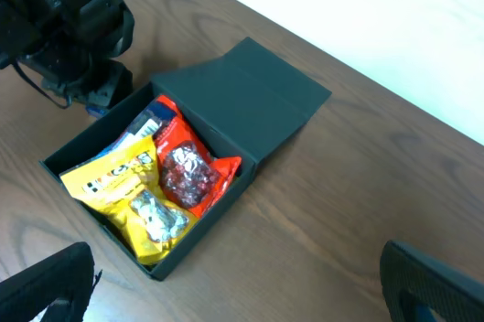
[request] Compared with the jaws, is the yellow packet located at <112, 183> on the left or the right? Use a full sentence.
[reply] Horizontally, the yellow packet located at <112, 183> is offset from the gripper to the left.
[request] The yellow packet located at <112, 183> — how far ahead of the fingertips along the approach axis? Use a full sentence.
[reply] Ignoring sideways offset, the yellow packet located at <112, 183> is ahead of the fingertips along the tool axis by 225 mm.
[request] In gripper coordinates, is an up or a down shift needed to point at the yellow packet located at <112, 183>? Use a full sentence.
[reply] For pointing at the yellow packet located at <112, 183>, the required vertical shift in the gripper's own frame is down.
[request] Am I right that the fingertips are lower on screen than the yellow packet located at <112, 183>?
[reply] Yes.
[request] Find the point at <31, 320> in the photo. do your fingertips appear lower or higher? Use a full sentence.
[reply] In the photo, the fingertips appear higher than the point at <31, 320>.
